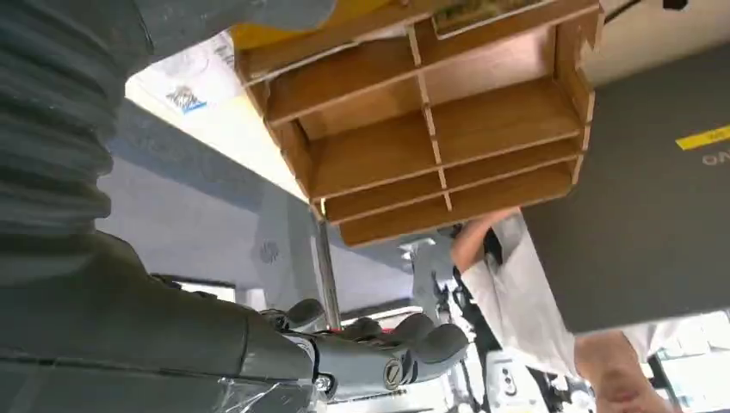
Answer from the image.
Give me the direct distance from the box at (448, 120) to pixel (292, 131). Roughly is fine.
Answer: About 11 cm.
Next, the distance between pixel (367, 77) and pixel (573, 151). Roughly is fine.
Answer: I'd say 15 cm.
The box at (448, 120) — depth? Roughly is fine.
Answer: It's roughly 27 cm from the lens.
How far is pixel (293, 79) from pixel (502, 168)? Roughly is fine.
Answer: They're about 16 cm apart.
